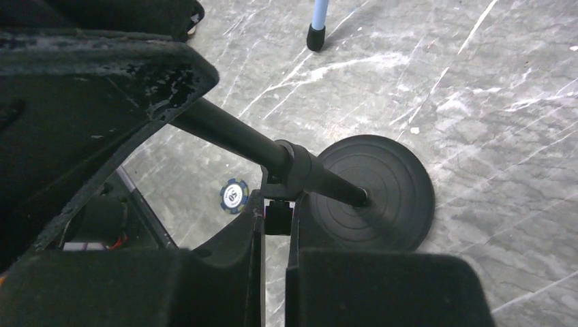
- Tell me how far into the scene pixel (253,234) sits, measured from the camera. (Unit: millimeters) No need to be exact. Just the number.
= 89
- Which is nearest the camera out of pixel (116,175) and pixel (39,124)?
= pixel (39,124)
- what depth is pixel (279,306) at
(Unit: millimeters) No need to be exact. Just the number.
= 276
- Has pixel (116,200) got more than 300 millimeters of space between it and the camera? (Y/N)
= Y
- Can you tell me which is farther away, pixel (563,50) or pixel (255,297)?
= pixel (563,50)
